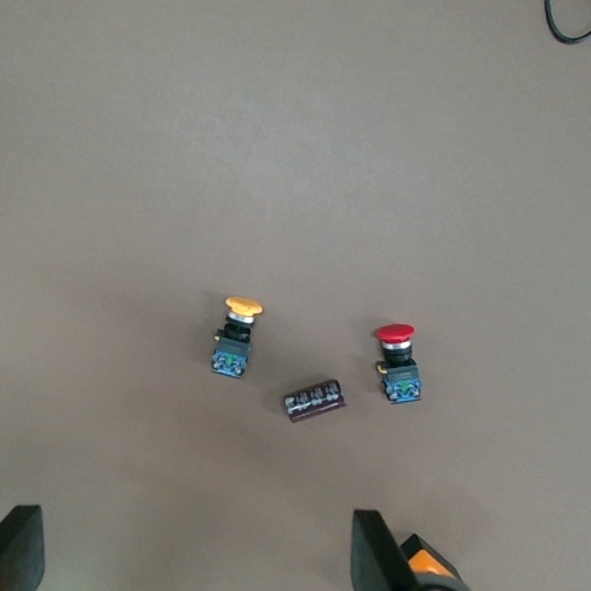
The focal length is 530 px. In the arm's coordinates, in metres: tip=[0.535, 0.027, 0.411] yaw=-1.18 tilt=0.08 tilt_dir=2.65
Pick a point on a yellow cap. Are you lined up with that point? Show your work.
Yellow cap: at (241, 307)
Where the gripper would land: (246, 325)
Gap right in the picture ~ -0.005 m
Gap up in the picture ~ 0.019 m
Picture right, in the arm's axes = (cos(yaw), sin(yaw)) = (cos(-1.18), sin(-1.18)) = (0.381, -0.925)
Picture up, in the arm's axes = (-sin(yaw), cos(yaw)) = (0.925, 0.381)
Move = gap right * picture right + gap up * picture up = -0.005 * (0.381, -0.925) + 0.019 * (0.925, 0.381) = (0.016, 0.012) m
Target = tip + move = (0.535, 0.027) + (0.016, 0.012) = (0.551, 0.039) m
Length of the move = sqrt(0.016**2 + 0.012**2) = 0.02000 m
Lined up (within 0.02 m)? 0.02000 >= 0.02, so no
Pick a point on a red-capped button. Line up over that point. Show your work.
Red-capped button: at (393, 334)
Where the gripper would land: (246, 325)
Gap right in the picture ~ 0.149 m
Gap up in the picture ~ -0.011 m
Picture right, in the arm's axes = (cos(yaw), sin(yaw)) = (cos(-1.18), sin(-1.18)) = (0.381, -0.925)
Picture up, in the arm's axes = (-sin(yaw), cos(yaw)) = (0.925, 0.381)
Move = gap right * picture right + gap up * picture up = 0.149 * (0.381, -0.925) + (-0.011) * (0.925, 0.381) = (0.047, -0.142) m
Target = tip + move = (0.535, 0.027) + (0.047, -0.142) = (0.582, -0.115) m
Length of the move = sqrt(0.047**2 + (-0.142)**2) = 0.150 m
Already lined up (within 0.02 m)? 0.150 >= 0.02, so no
